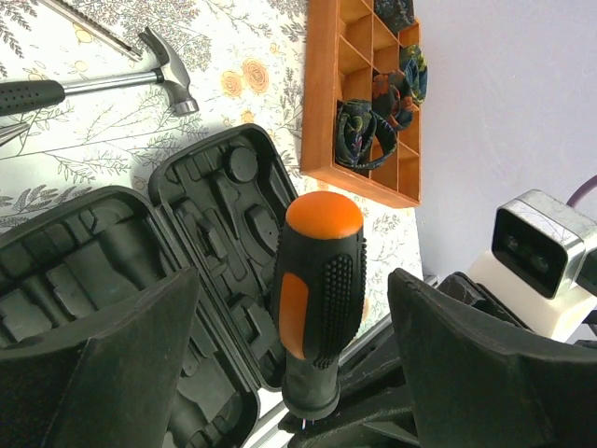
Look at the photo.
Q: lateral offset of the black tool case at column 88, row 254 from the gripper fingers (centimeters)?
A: 15 centimeters to the left.
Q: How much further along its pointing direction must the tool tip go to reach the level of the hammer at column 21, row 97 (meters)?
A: About 0.13 meters.
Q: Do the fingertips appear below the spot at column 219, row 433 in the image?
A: Nope.
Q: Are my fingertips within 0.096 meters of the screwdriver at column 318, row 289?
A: Yep.
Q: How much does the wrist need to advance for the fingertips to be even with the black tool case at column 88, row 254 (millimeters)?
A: About 68 millimeters.
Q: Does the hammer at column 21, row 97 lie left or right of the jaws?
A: Left.
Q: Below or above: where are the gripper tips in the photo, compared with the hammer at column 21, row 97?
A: Below.
